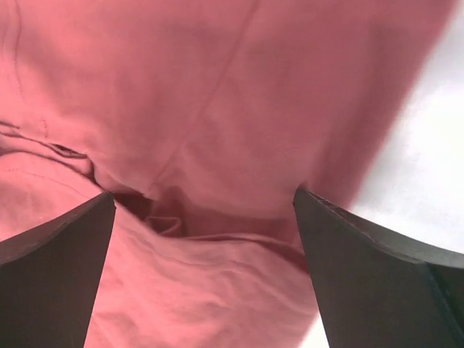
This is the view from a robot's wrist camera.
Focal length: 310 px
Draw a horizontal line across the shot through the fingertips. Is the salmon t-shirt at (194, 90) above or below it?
In the shot, the salmon t-shirt at (194, 90) is above the fingertips.

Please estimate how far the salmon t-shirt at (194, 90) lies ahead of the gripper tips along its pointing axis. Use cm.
4.2 cm from the fingertips.

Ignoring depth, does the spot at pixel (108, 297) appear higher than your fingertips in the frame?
Nope.

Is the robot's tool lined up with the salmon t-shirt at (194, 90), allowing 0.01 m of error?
nope

